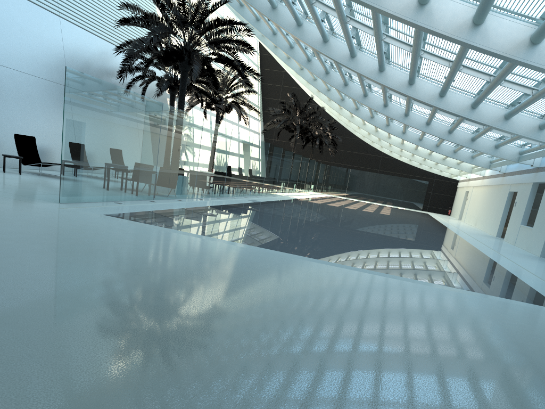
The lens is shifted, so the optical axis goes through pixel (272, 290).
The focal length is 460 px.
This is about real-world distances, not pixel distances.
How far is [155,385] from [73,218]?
249 inches

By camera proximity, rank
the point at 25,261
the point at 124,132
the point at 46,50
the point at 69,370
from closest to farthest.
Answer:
1. the point at 69,370
2. the point at 25,261
3. the point at 124,132
4. the point at 46,50

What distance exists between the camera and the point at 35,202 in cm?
923

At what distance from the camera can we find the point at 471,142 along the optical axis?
1893 centimetres

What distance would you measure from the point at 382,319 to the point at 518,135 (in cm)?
1102

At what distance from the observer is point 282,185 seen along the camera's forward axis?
2803 centimetres

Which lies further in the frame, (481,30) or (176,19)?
(176,19)

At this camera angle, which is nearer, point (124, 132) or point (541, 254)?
point (124, 132)

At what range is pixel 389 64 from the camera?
13.7 m

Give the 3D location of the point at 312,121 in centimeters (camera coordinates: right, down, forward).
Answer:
(292, -1234, 3376)

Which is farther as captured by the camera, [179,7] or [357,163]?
[357,163]

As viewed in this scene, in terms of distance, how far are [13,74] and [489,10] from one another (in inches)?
597

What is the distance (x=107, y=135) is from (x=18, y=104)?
779 cm

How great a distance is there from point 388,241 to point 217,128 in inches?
299

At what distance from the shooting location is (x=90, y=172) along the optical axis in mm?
10321

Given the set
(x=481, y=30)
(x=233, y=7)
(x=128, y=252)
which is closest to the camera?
(x=128, y=252)

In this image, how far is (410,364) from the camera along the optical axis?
3.94m

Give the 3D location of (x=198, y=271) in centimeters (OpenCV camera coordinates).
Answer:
(-95, -25, 591)

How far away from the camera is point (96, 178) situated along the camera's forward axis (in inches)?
416

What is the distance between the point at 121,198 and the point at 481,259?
9.81 m

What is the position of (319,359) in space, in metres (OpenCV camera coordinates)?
(0.38, 0.55, 3.72)

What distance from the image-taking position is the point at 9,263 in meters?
4.88

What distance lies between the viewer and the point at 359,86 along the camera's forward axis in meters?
20.4
